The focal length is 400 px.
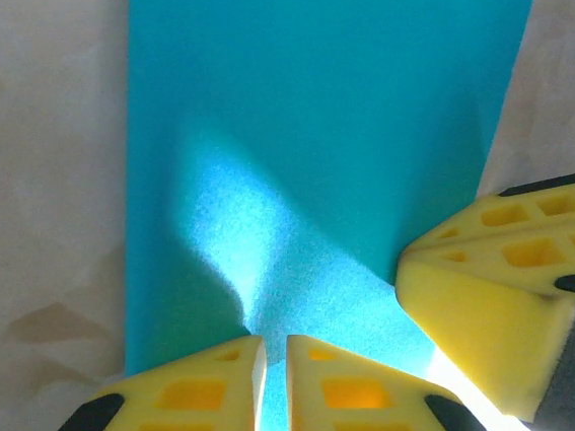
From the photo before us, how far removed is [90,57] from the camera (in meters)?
0.056

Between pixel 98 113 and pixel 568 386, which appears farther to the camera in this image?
pixel 568 386

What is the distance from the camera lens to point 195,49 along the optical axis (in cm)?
6.2

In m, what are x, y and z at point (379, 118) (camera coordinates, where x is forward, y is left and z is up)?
(0.087, -0.020, 0.021)

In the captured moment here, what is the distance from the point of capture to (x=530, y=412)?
0.084 m

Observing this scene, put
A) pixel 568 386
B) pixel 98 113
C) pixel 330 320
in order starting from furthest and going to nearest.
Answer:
pixel 330 320, pixel 568 386, pixel 98 113

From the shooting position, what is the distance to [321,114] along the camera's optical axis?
0.258ft

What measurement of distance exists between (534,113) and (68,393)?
0.136 meters

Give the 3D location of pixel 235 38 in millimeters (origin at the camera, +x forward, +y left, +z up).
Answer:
(64, 9, 29)

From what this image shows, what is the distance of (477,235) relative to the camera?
98 mm

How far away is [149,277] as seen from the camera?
0.072m

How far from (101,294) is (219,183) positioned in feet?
0.094

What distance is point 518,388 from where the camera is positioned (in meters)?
0.082

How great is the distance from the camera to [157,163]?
65 millimetres

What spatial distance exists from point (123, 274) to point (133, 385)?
1.9 cm

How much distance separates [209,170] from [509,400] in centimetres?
7.7

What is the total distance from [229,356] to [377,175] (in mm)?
51

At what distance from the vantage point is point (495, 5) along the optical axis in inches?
3.68

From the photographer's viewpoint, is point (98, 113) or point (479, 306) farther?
point (479, 306)

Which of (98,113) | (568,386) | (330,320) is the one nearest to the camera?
(98,113)

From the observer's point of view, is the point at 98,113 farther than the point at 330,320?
No

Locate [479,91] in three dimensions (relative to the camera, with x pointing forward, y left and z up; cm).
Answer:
(10.1, -4.8, 3.1)
